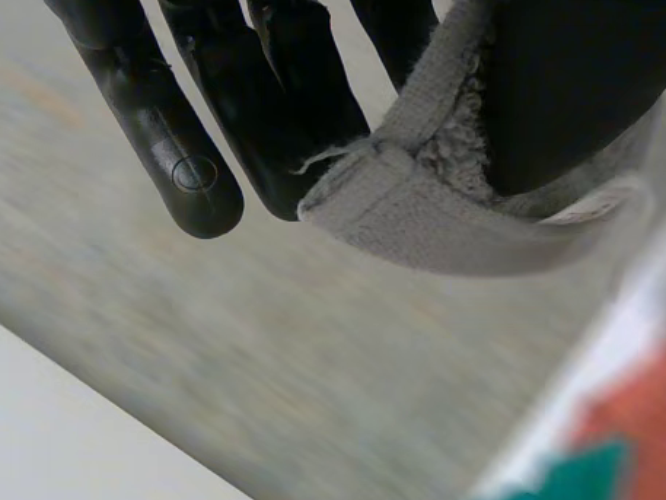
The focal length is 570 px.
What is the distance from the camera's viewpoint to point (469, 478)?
0.592 meters

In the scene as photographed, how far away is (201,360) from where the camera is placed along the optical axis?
603mm

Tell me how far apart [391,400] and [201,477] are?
0.668ft

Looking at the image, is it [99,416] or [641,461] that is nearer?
[641,461]

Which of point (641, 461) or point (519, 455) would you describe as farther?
point (519, 455)

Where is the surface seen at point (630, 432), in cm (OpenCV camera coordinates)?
(18.6, 11.4, 35.1)

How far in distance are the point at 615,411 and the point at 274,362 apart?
0.328m

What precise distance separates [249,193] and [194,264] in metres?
0.093

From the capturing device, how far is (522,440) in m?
0.568

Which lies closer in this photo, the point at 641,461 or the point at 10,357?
the point at 641,461

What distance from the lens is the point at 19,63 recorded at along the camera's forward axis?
0.589 meters

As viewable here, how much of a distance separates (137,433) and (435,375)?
30.3 cm

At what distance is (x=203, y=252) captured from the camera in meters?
0.591

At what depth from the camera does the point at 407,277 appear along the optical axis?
0.576 meters

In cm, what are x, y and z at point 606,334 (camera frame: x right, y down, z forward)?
(26.1, 8.1, 53.5)

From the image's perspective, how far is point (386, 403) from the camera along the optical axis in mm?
591

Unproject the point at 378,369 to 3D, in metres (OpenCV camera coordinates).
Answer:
(0.047, 0.122, 0.588)

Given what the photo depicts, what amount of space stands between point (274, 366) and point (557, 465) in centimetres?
29.7

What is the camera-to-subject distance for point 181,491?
554mm

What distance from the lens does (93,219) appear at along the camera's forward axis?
1.962 ft

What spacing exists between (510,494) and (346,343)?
208 millimetres
